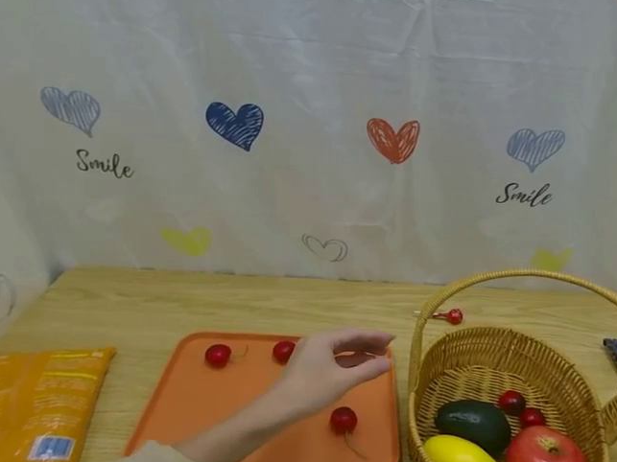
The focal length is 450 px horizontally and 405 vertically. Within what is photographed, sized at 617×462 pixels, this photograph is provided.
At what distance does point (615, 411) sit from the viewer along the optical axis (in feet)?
1.44

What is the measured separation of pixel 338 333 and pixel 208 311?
13.50 inches

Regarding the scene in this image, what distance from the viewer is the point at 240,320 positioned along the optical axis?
710mm

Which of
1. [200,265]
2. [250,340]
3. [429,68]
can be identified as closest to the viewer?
[429,68]

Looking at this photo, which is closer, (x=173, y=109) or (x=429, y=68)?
(x=429, y=68)

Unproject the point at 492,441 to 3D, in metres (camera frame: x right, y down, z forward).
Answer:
(0.204, 0.261, 0.467)

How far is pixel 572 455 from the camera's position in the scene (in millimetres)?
426

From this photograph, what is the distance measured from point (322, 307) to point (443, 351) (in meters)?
0.22

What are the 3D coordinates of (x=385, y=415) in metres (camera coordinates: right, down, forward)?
(0.097, 0.259, 0.554)

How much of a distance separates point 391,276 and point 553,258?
11.33 inches

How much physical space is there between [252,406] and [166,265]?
1.614 feet

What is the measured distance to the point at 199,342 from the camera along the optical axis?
66.1cm

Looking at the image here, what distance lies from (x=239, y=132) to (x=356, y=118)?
163 millimetres

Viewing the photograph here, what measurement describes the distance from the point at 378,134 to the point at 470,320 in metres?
0.38

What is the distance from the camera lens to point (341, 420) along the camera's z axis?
0.55 metres

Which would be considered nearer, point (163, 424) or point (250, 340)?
point (163, 424)

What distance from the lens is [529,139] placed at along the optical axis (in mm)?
575

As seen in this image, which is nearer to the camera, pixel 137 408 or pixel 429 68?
pixel 429 68

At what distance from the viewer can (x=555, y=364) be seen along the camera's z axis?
0.56 metres

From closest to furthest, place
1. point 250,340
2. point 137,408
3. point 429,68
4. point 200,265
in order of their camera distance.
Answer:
point 429,68 → point 137,408 → point 250,340 → point 200,265

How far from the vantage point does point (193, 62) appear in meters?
0.57

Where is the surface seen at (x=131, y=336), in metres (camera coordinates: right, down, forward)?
(-0.245, 0.166, 0.684)

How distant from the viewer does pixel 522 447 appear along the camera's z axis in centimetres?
44.8
